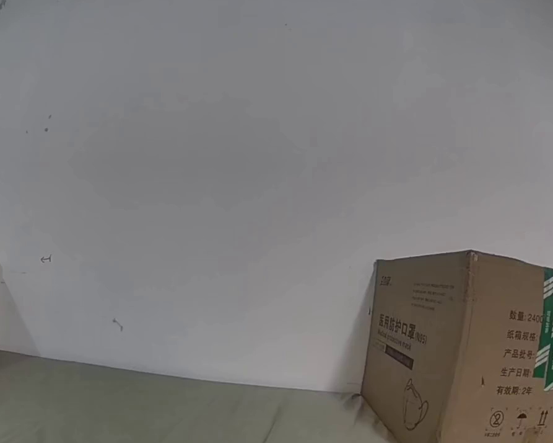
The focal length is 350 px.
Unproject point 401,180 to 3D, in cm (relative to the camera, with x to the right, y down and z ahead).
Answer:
(48.7, -17.5, 134.5)

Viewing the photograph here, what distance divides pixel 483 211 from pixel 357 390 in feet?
3.003

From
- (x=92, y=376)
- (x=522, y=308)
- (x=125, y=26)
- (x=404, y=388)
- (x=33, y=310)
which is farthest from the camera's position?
(x=125, y=26)

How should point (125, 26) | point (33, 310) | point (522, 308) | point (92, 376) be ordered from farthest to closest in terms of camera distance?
point (125, 26) > point (33, 310) > point (92, 376) > point (522, 308)

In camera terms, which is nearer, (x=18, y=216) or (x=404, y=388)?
(x=404, y=388)

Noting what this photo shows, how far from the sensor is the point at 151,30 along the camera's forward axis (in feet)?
4.523

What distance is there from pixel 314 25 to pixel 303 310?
1.208 metres

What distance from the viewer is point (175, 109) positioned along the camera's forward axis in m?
1.320

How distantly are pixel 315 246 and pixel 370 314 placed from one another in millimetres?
323

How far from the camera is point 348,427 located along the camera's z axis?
84.1cm

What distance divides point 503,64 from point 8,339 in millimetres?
2647

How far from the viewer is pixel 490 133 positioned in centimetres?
142.9

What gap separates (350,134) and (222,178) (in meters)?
0.519

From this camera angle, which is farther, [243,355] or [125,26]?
[125,26]

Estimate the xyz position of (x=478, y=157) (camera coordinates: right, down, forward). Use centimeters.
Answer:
(87.7, -31.9, 140.1)

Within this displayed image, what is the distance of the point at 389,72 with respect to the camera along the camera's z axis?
1.424 m

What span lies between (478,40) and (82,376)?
2.303m

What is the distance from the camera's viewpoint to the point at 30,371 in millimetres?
920

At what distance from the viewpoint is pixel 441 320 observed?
73.6cm

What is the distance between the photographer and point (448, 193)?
135.7 centimetres

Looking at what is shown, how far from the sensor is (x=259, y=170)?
1303 millimetres

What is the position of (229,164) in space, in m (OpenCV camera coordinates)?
(-0.169, -0.215, 1.298)

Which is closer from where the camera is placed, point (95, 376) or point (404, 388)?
point (404, 388)
